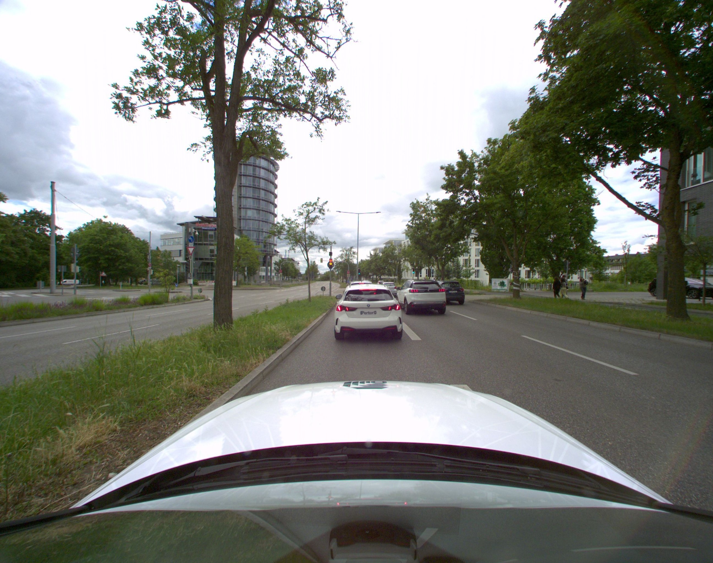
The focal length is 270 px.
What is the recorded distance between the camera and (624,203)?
9.17m

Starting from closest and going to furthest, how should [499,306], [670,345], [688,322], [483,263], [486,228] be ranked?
[670,345] < [688,322] < [499,306] < [486,228] < [483,263]

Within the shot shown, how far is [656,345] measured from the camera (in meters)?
6.00

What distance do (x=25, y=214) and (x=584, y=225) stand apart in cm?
9840

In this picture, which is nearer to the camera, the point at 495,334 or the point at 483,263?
the point at 495,334

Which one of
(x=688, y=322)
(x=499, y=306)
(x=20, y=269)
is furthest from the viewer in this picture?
(x=20, y=269)

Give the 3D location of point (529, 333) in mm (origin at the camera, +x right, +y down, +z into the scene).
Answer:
(4713, 1493, 7462)

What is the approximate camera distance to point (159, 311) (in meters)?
15.0

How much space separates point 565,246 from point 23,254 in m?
78.8

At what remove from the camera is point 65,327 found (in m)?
9.84

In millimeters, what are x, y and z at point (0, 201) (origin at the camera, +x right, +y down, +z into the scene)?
(-29069, -6273, 21479)

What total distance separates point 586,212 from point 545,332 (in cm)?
3163

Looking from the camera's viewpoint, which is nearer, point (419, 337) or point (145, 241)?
point (419, 337)

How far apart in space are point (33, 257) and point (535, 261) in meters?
87.4

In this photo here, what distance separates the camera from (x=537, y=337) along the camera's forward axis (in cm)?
696

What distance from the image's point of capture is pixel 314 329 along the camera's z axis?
28.2ft

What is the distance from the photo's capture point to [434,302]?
1107 cm

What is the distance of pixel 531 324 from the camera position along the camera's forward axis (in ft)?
29.5

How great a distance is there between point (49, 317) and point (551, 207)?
80.9 ft

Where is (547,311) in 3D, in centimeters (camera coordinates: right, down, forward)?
(776, 130, 1115)

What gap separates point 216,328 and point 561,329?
9569 millimetres

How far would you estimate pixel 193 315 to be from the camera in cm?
1275

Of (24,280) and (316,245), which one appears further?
(24,280)
